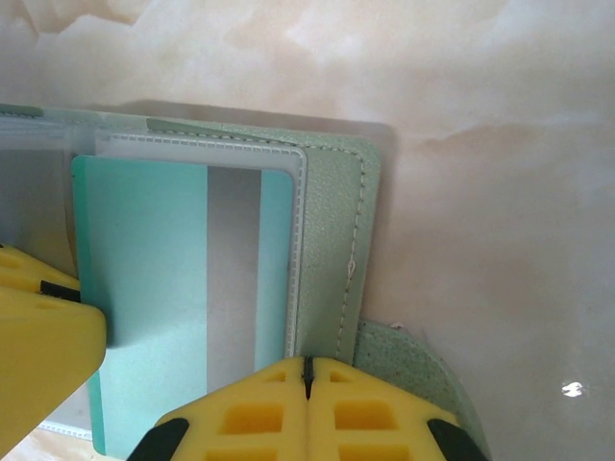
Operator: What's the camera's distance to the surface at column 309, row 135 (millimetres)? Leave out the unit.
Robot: 82
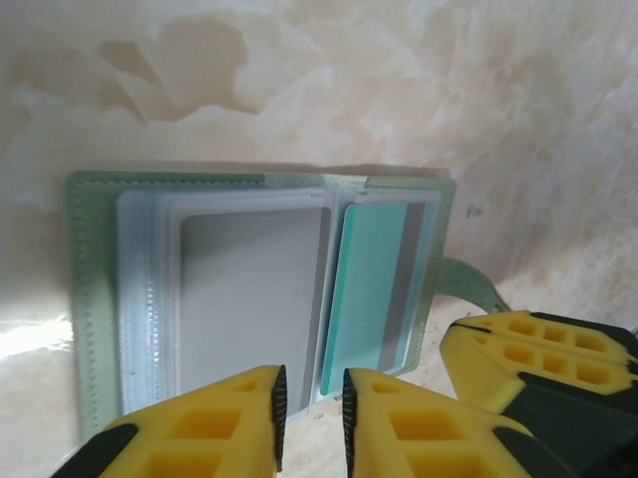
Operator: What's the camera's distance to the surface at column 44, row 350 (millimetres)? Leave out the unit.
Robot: 110
